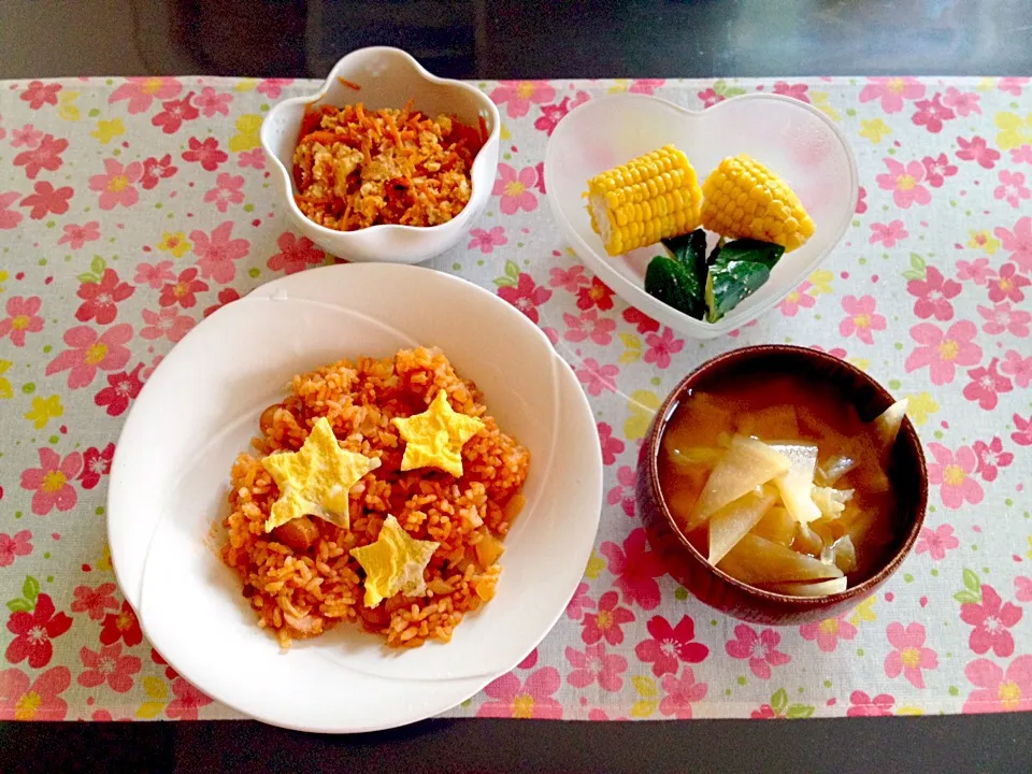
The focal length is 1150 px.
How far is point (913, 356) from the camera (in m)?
0.561
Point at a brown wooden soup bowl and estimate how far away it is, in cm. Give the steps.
Pixel: (720, 581)
Opposite edges: (684, 585), (882, 387)
Size in pixels = √((882 − 684)² + (585 − 387)²) = 280 px
Real size ≈ 11.5 cm
Depth = focal length × real size ÷ size in pixels = 1150 × 11.5 ÷ 280 = 47.2 cm
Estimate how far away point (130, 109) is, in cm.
61.0
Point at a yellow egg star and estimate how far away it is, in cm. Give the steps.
Pixel: (315, 478)
Opposite edges: (266, 522), (353, 452)
Size in pixels = √((353 − 266)² + (522 − 452)²) = 112 px
Real size ≈ 4.8 cm
Depth = focal length × real size ÷ size in pixels = 1150 × 4.8 ÷ 112 = 49.3 cm
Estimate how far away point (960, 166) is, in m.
0.600
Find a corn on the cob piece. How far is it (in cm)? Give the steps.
Pixel: (645, 200)
Opposite edges: (591, 227), (694, 175)
Size in pixels = √((694 − 591)² + (227 − 175)²) = 115 px
Real size ≈ 5.4 cm
Depth = focal length × real size ÷ size in pixels = 1150 × 5.4 ÷ 115 = 54.0 cm
